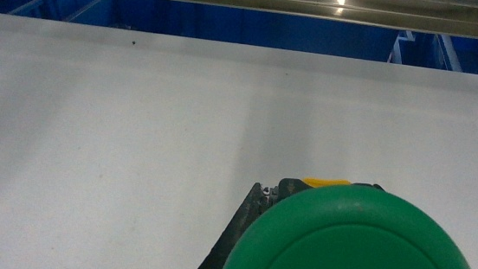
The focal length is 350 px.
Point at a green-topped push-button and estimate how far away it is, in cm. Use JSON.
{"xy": [346, 257], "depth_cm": 6.4}
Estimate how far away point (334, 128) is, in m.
0.37
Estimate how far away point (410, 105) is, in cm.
40.3
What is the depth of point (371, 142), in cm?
36.3
